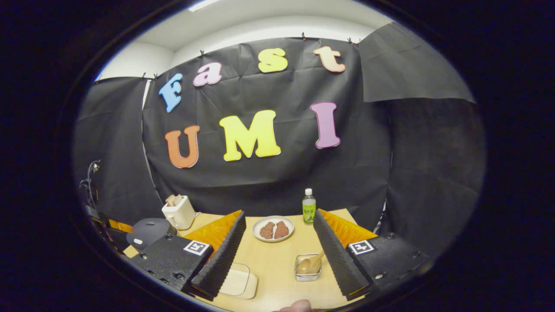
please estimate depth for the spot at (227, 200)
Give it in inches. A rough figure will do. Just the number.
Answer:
33
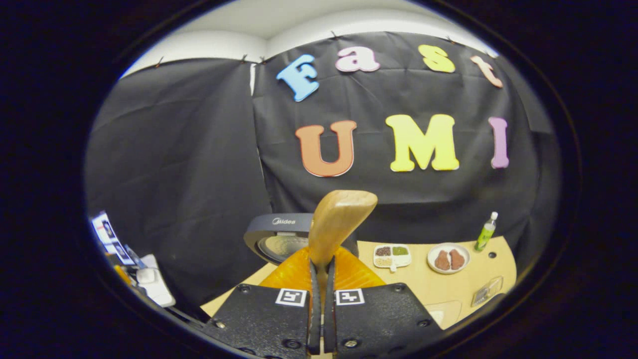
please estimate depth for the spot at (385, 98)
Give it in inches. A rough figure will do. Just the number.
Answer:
25
